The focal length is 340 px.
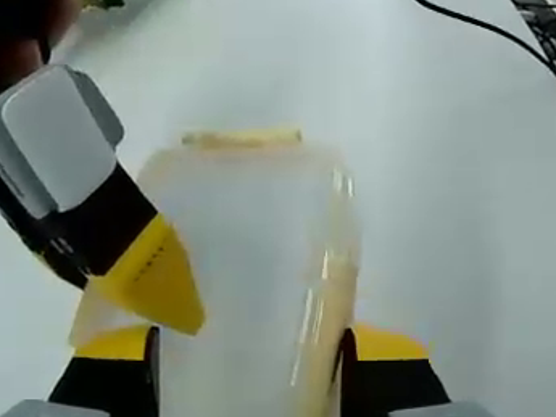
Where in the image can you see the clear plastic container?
[242, 329]

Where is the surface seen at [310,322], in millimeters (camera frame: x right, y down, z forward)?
(19, 67, 191)

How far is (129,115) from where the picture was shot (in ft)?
1.105

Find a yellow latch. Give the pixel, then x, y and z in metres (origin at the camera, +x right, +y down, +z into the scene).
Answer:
(242,137), at (-0.029, -0.057, 0.270)

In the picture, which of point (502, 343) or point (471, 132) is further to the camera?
point (471, 132)

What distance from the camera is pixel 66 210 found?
0.067 meters

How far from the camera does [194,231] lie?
0.799 feet

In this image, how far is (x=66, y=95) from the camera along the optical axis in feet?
0.199

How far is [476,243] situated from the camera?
181 mm

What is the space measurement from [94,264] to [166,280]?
2.2 centimetres

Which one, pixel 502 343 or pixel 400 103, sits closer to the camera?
pixel 502 343

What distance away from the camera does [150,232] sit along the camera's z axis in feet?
0.273

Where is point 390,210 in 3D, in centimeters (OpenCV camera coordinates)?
(7.1, 0.2, 20.8)

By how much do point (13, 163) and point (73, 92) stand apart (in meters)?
0.021

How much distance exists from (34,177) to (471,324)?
20.4 centimetres

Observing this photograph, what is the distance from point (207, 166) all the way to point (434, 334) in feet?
0.671

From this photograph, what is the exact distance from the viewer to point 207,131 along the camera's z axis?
28.8cm

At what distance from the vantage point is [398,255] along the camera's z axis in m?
0.194

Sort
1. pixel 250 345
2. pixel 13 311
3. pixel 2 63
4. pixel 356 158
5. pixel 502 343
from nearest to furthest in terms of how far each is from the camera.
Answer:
pixel 2 63 → pixel 502 343 → pixel 250 345 → pixel 356 158 → pixel 13 311

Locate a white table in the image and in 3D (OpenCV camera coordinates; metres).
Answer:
(435,152), at (0.109, -0.037, 0.216)
